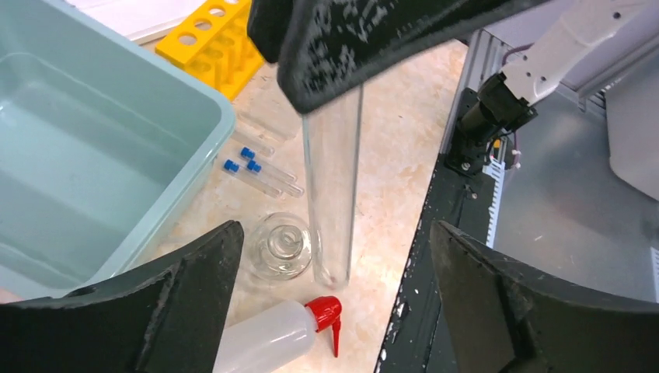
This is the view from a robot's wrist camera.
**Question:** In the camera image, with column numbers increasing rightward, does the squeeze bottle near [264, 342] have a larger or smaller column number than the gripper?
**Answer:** smaller

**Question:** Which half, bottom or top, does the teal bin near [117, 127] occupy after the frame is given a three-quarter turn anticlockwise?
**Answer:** top

